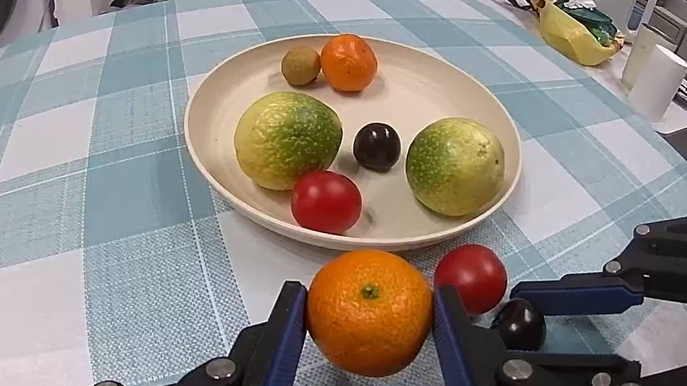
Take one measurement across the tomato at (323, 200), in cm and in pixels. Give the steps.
Real size: about 3.2 cm
Endpoints: (291, 194), (361, 209)
Size in the image = sqrt((361 - 291)^2 + (209 - 194)^2) = 72 px
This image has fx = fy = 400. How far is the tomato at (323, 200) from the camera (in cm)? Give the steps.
Depth = focal length * real size / size in the image = 400 * 3.2 / 72 = 17.8 cm
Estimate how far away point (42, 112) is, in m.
0.223
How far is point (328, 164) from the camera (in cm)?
18.8
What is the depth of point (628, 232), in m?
0.225
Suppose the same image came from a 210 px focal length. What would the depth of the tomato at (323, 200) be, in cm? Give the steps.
Depth = focal length * real size / size in the image = 210 * 3.2 / 72 = 9.3 cm
